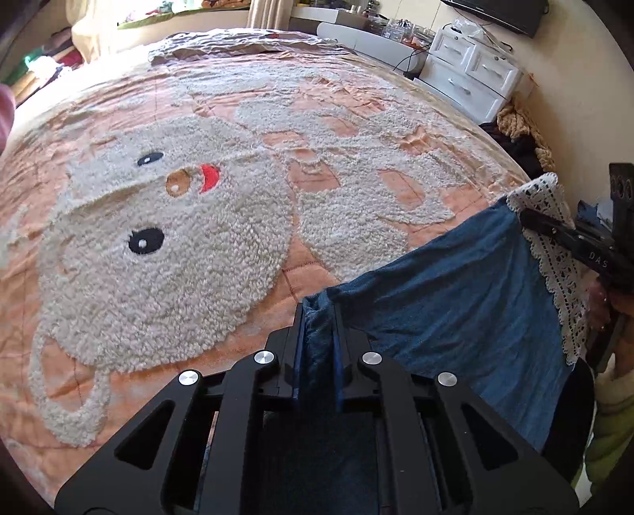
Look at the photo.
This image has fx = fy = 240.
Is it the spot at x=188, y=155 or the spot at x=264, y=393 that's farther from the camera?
The spot at x=188, y=155.
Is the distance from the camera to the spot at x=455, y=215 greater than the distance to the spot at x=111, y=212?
Yes.
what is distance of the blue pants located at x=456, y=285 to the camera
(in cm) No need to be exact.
14 centimeters.
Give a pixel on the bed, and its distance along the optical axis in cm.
x=357, y=131, 29 centimeters
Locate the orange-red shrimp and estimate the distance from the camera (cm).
No orange-red shrimp in view.
